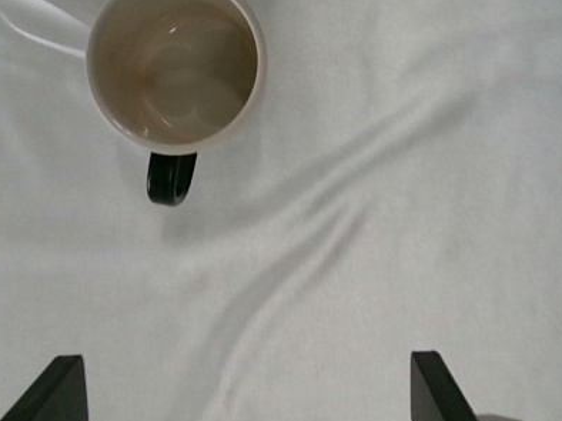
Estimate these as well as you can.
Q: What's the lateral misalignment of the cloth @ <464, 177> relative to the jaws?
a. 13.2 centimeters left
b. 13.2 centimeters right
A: b
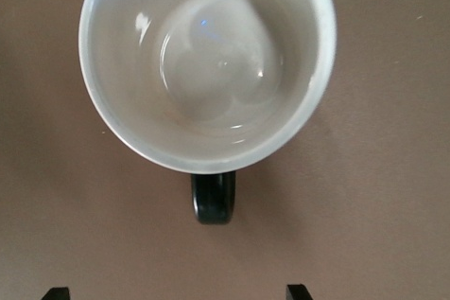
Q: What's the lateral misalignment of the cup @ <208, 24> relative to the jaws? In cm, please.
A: 1.4 centimeters right
